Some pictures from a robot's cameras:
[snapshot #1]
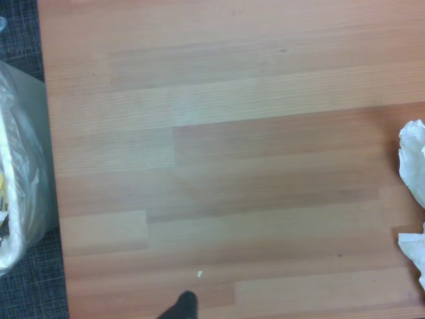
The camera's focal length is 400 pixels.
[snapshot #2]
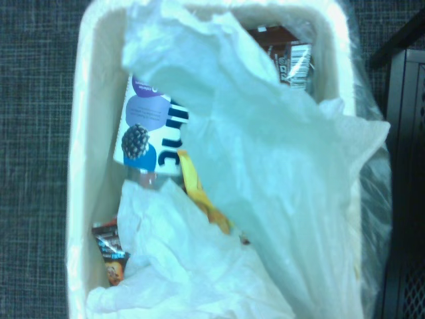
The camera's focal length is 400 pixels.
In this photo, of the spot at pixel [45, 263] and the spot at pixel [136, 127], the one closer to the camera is the spot at pixel [136, 127].
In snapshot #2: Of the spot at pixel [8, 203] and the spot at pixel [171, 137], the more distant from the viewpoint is the spot at pixel [8, 203].
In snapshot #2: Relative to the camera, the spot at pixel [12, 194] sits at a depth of 42.5 cm.
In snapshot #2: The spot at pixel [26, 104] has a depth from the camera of 42.7 cm.
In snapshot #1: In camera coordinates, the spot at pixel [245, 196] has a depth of 41.1 cm.
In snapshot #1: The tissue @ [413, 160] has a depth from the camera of 39.3 cm.
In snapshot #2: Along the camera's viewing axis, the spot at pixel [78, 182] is 26.2 cm out.
